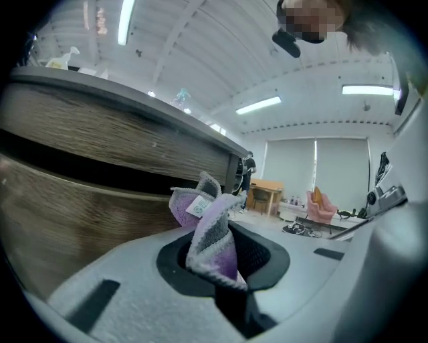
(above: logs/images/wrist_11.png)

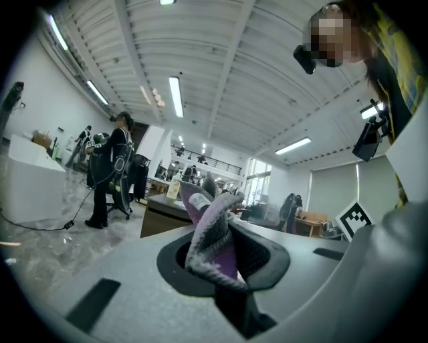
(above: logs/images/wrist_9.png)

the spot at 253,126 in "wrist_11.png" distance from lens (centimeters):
368.7
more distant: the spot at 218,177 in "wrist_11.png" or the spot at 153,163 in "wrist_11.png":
spot at 218,177 in "wrist_11.png"
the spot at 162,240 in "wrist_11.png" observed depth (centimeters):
6.7
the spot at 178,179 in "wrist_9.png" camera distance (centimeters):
101.1
